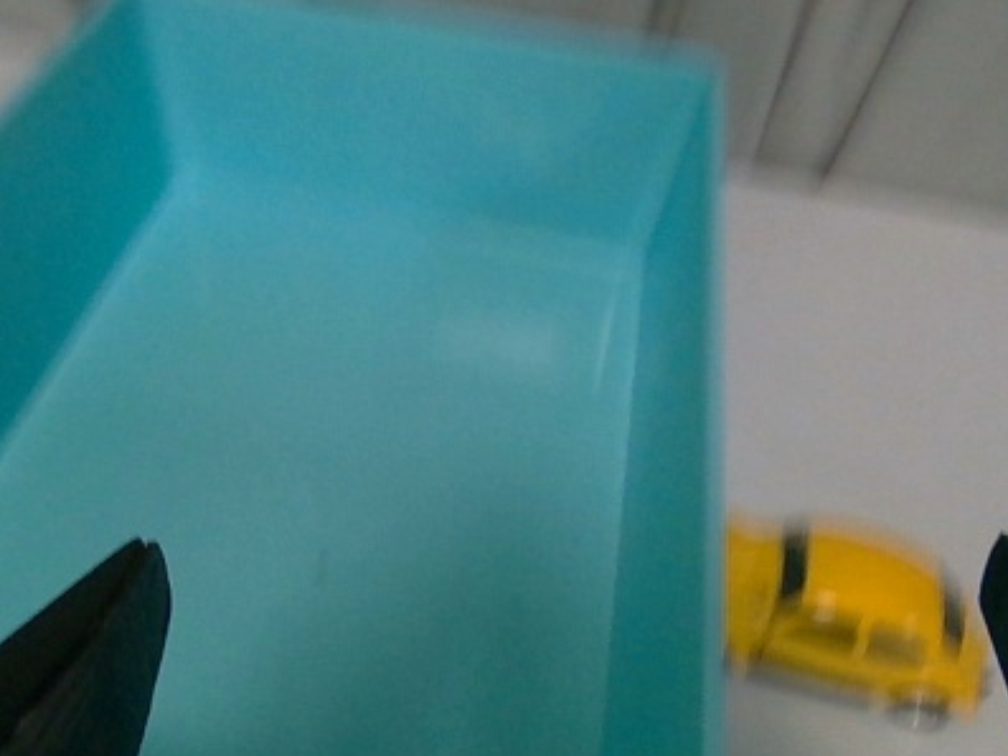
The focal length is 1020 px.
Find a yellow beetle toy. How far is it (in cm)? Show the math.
Location: (856, 620)
Endpoints: (836, 691), (875, 536)
Size in the image = sqrt((875 - 836)^2 + (691 - 536)^2) = 160 px
Real size: about 4.9 cm
Distance = focal length * real size / size in the image = 1020 * 4.9 / 160 = 31.2 cm
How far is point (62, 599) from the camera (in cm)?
8.6
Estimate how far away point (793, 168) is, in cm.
50.8
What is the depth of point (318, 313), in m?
0.417
